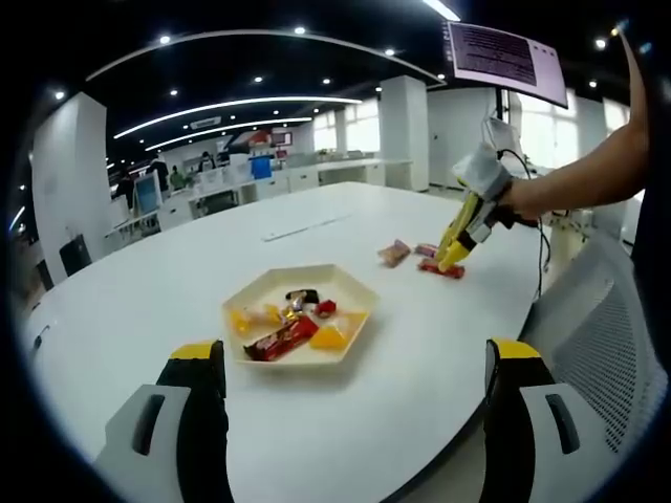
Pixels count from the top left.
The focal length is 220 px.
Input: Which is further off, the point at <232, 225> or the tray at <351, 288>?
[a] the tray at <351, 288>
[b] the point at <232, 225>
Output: b
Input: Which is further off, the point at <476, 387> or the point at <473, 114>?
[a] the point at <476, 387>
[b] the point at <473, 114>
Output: b
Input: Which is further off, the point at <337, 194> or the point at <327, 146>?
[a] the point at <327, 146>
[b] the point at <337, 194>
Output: a
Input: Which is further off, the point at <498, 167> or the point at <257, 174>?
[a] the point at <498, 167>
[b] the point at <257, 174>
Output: b
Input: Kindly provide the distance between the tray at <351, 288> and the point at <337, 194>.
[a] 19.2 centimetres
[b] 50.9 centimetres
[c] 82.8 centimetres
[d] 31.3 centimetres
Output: c
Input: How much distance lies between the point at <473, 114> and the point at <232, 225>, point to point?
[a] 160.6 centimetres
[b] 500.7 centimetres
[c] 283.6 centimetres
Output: b
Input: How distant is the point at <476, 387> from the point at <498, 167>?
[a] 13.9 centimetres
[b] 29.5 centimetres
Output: b
